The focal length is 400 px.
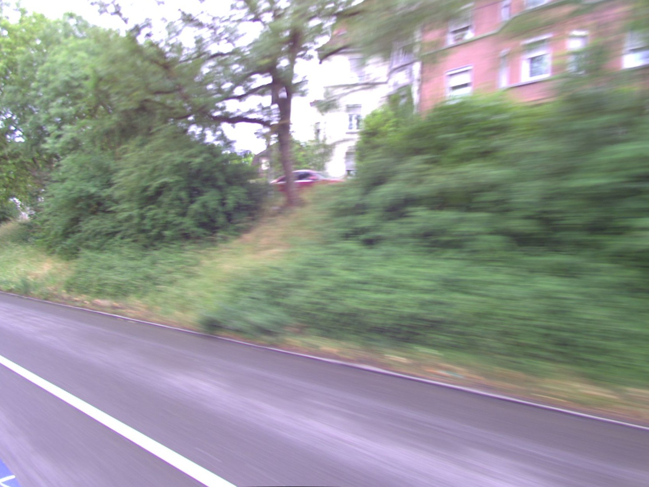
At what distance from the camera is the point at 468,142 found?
25.5 feet

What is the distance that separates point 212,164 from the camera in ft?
40.6

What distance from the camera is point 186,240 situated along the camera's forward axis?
12.2 meters

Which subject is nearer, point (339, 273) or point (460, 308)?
point (460, 308)

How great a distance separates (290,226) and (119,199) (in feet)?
22.8

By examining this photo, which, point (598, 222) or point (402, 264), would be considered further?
point (402, 264)

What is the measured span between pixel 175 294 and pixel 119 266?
11.3 feet

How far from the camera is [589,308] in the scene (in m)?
4.94

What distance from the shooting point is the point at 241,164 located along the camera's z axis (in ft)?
41.2

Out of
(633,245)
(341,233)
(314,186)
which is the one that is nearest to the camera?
(633,245)

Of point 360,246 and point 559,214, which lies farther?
point 360,246

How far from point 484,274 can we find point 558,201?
1.41 meters

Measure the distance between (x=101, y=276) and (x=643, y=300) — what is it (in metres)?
12.6

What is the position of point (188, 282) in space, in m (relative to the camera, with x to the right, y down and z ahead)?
(-3.54, 0.99, 10.27)

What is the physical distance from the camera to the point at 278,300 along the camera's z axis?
24.3 ft

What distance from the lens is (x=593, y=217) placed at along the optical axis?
533 cm

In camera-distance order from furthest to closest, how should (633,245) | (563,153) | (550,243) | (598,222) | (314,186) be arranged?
(314,186) > (563,153) > (550,243) > (598,222) > (633,245)

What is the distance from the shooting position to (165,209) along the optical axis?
11.5 metres

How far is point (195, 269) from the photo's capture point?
10752 millimetres

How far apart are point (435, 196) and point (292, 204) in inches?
259

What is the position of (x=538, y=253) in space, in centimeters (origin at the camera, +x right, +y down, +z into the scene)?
(298, 13, 591)

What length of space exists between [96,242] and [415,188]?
41.4ft

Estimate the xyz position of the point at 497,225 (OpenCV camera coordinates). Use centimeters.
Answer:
(262, -26, 638)
